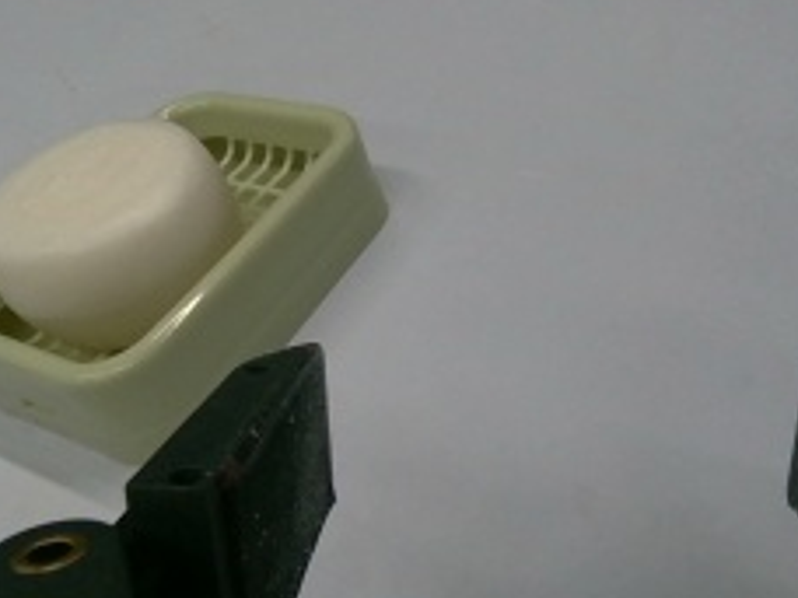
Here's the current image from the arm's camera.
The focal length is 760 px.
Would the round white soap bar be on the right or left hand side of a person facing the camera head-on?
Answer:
right
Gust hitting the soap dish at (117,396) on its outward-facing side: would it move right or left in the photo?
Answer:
right
